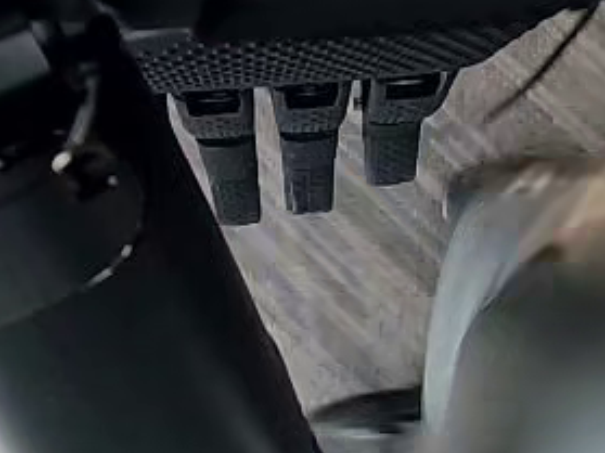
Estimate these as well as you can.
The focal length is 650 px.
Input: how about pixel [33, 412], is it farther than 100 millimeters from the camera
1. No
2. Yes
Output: 1
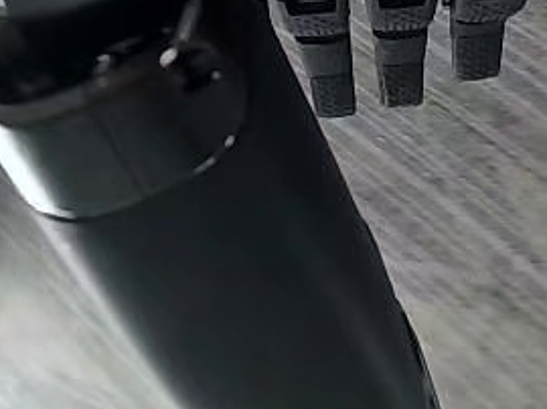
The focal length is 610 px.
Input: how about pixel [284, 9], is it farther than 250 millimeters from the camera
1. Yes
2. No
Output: 2
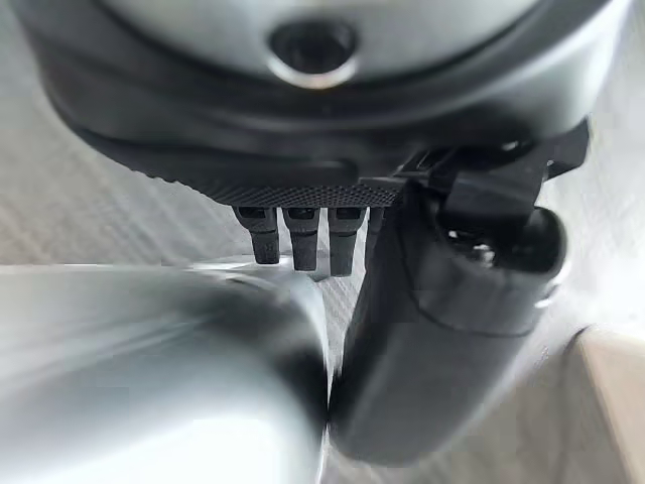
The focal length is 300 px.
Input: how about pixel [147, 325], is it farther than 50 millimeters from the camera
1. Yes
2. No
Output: 1
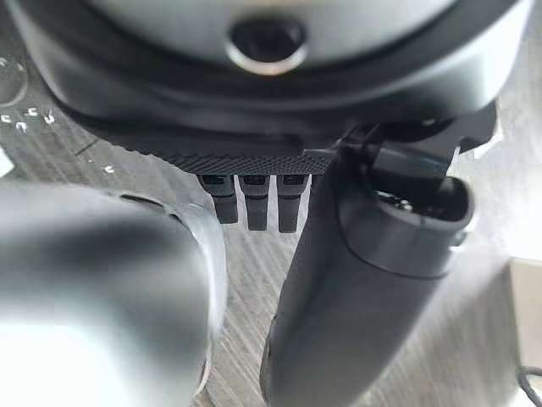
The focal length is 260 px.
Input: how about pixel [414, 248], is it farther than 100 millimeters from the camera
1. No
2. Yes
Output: 1
